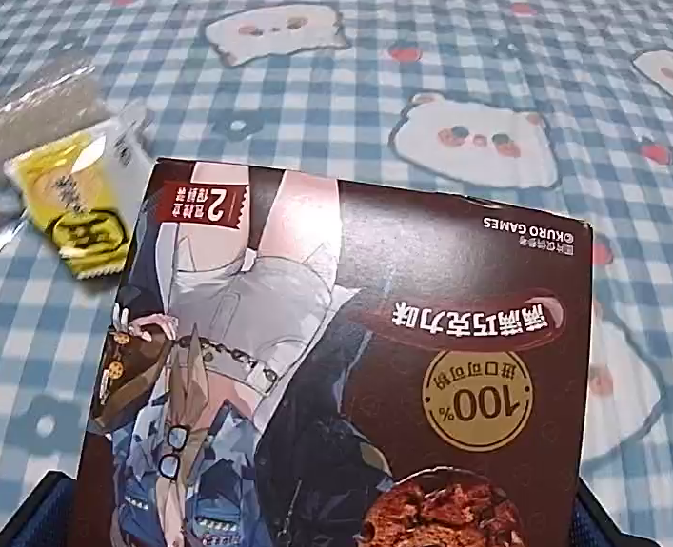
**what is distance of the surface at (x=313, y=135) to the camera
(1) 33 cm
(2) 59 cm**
(1)

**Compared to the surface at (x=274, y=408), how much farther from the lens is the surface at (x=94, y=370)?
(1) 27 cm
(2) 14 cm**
(2)

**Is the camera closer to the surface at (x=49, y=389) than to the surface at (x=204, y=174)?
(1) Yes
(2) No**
(2)

